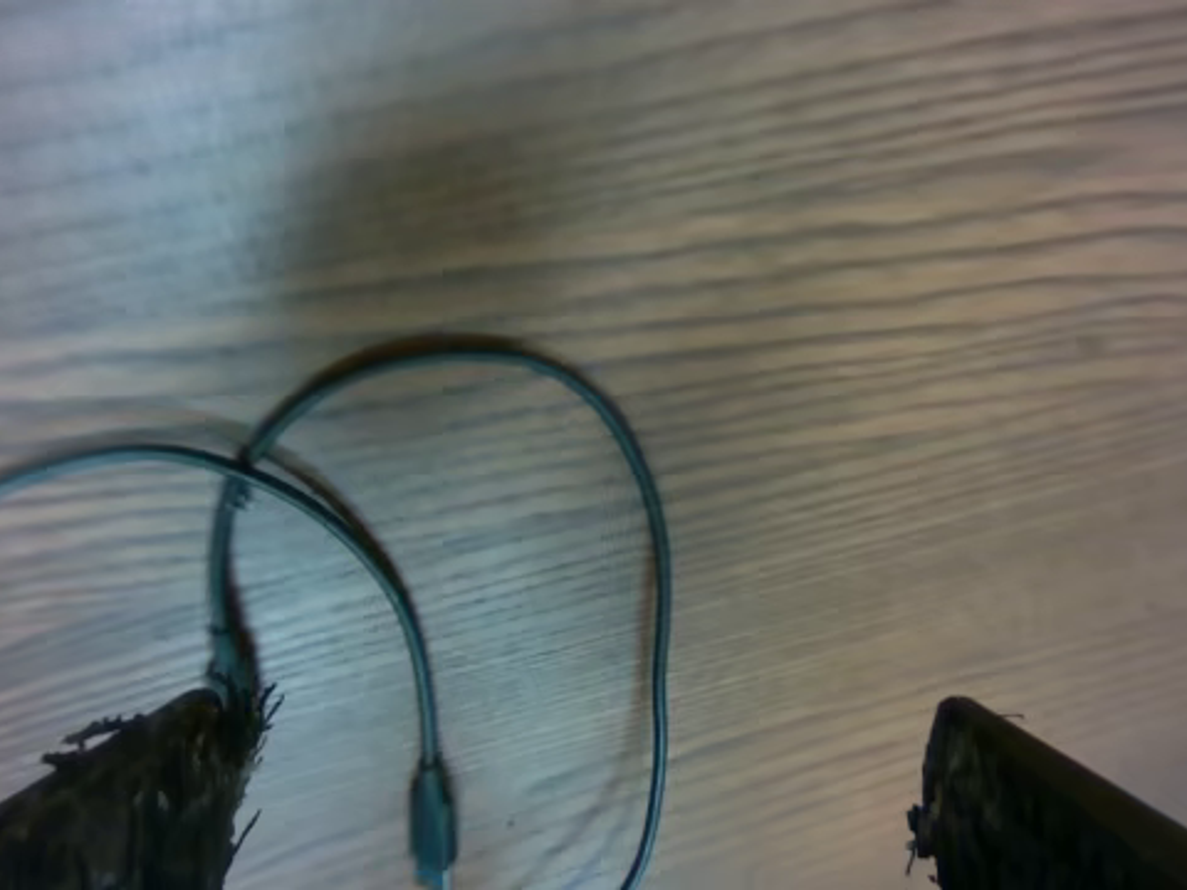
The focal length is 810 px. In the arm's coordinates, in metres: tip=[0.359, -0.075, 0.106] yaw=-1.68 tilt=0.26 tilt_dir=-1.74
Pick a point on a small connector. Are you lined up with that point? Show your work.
Small connector: pixel (433, 819)
Spot straight below the gripper: (475, 390)
Offset right in the picture ≈ -0.021 m
Offset up in the picture ≈ -0.138 m
Picture right, in the arm's axes = (cos(yaw), sin(yaw)) = (cos(-1.68), sin(-1.68)) = (-0.109, -0.994)
Picture up, in the arm's axes = (-sin(yaw), cos(yaw)) = (0.994, -0.109)
Move = offset right × picture right + offset up × picture up = -0.021 × (-0.109, -0.994) + (-0.138) × (0.994, -0.109) = (-0.135, 0.036) m
Target = tip + move = (0.359, -0.075) + (-0.135, 0.036) = (0.224, -0.039) m
Distance to move = √((-0.135)² + 0.036²) = 0.140 m
Lined up (within 0.02 m)? 0.140 ≥ 0.02, so no
